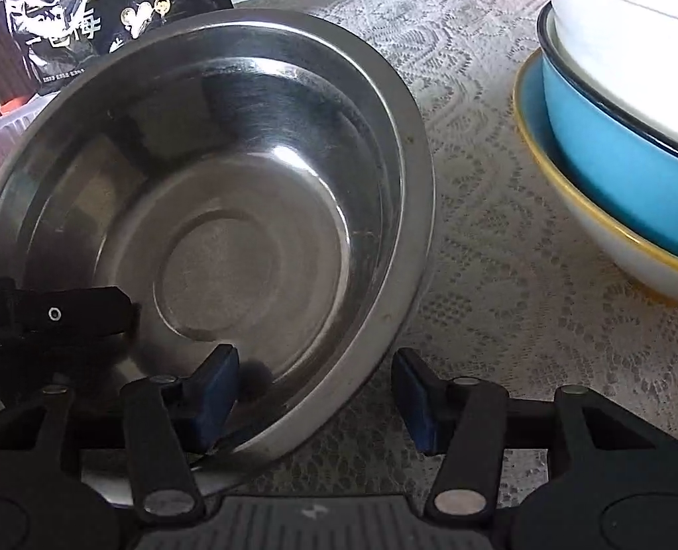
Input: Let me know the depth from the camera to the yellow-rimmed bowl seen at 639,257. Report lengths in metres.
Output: around 0.113 m
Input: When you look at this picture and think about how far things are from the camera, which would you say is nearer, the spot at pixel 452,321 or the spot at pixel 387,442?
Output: the spot at pixel 387,442
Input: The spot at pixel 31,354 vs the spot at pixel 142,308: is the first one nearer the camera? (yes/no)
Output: yes
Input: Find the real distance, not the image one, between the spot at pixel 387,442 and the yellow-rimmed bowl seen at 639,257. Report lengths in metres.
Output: around 0.098 m
